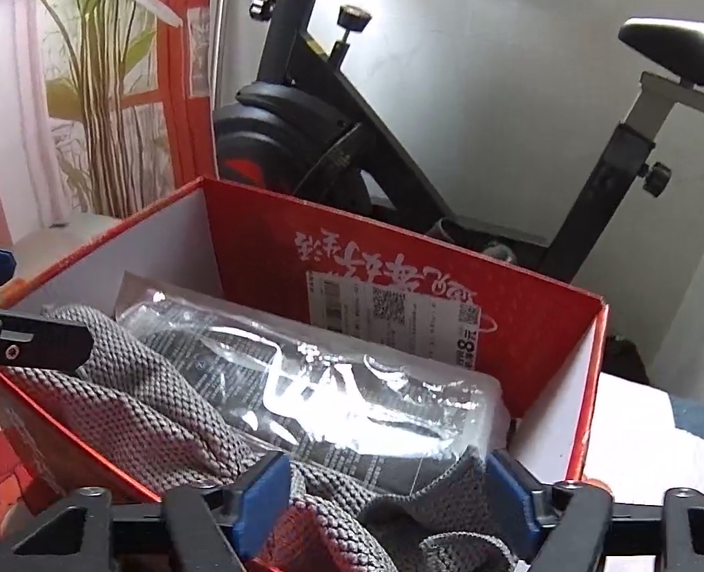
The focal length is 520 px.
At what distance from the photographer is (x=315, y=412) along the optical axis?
0.283 meters

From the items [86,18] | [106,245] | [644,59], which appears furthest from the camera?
[644,59]

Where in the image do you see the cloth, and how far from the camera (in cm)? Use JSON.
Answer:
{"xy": [149, 408], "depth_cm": 24.1}

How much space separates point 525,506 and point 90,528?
85 mm

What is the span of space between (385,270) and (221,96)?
1.048 m

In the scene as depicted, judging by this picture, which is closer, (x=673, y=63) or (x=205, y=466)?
(x=205, y=466)

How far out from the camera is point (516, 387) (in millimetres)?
334

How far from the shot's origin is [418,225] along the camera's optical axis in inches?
34.52

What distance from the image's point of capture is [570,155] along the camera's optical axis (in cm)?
95.8

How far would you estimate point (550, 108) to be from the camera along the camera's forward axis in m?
0.933

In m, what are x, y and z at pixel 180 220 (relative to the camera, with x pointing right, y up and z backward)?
(-0.129, 0.051, -0.373)

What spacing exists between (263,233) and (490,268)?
0.555ft

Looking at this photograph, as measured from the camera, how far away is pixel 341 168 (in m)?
0.858

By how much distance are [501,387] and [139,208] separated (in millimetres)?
607

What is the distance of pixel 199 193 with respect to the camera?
38.7 centimetres

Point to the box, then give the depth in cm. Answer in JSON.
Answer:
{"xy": [412, 249], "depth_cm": 32.8}

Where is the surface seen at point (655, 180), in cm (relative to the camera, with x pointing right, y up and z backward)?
(43.7, 16.5, -65.0)

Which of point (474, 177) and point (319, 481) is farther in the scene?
point (474, 177)

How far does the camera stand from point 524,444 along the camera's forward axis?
289 millimetres
